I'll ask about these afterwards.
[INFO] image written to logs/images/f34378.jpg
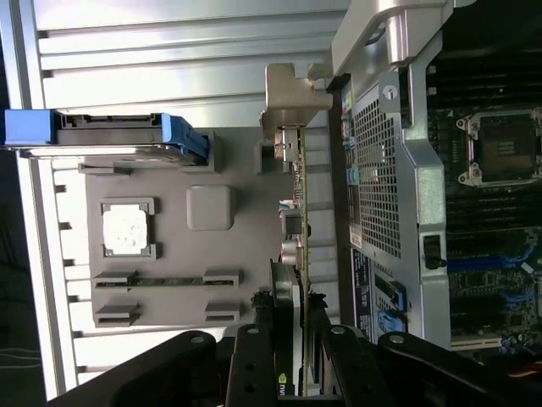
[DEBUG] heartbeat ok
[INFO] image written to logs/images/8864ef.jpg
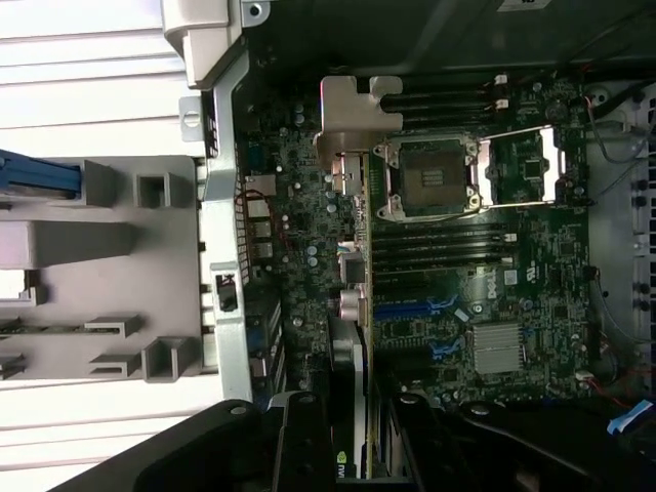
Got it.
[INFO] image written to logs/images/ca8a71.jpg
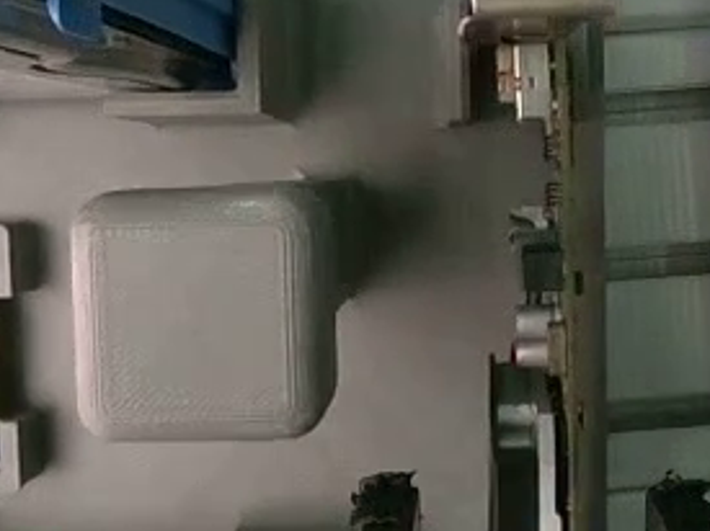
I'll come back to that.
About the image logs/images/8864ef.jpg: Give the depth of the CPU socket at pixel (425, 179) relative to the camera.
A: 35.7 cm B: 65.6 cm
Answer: A
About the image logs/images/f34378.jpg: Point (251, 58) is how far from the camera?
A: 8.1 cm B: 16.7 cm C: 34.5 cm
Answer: C
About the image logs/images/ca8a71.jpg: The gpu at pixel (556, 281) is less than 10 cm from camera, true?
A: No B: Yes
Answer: A
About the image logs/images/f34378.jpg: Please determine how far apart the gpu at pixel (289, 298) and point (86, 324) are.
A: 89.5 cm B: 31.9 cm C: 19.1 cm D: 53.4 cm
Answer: B
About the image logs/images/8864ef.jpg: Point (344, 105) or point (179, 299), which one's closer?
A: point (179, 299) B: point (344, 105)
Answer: B
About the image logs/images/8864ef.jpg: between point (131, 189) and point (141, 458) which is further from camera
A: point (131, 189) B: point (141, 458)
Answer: A
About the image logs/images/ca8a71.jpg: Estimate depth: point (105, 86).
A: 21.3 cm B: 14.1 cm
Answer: A
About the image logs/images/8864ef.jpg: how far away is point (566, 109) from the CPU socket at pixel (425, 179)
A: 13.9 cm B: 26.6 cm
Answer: A
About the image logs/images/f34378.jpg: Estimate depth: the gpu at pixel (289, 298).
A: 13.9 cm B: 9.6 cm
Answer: A
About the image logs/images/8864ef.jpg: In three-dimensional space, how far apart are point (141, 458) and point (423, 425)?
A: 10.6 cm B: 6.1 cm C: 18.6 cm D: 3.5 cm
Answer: B
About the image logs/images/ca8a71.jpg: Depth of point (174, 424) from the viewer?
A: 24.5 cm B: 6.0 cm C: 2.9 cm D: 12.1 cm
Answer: D
